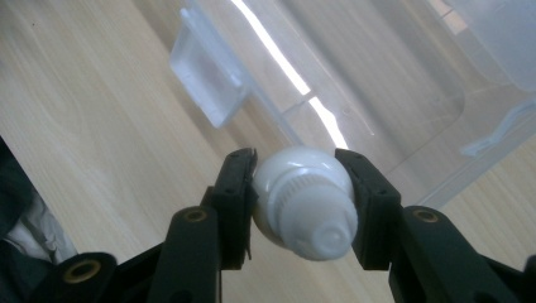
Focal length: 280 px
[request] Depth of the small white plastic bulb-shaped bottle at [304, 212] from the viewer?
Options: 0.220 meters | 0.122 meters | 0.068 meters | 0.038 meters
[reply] 0.068 meters
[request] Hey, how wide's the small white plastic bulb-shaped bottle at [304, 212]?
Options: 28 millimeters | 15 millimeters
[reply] 28 millimeters
